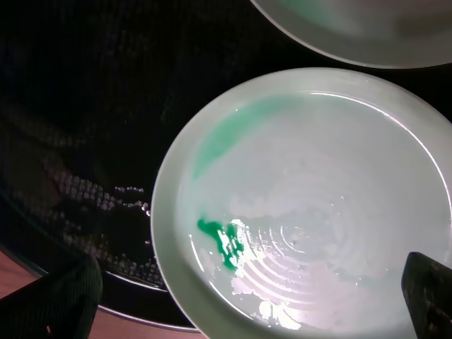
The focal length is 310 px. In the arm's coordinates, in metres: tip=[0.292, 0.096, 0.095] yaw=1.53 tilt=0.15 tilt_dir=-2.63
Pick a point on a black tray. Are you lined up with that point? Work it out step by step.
Black tray: at (84, 76)
Going straight down, the gripper lands at: (259, 180)
Gap right in the image ≈ -0.108 m
Gap up in the image ≈ 0.060 m
Image right, in the arm's axes = (cos(yaw), sin(yaw)) = (cos(1.53), sin(1.53)) = (0.041, 0.999)
Image up, in the arm's axes = (-sin(yaw), cos(yaw)) = (-0.999, 0.041)
Move = gap right × image right + gap up × image up = -0.108 × (0.041, 0.999) + 0.060 × (-0.999, 0.041) = (-0.064, -0.105) m
Goal = tip + move = (0.292, 0.096) + (-0.064, -0.105) = (0.228, -0.009) m
Distance to move = √((-0.064)² + (-0.105)²) = 0.123 m
Lined up (within 0.02 m)? 0.123 ≥ 0.02, so no
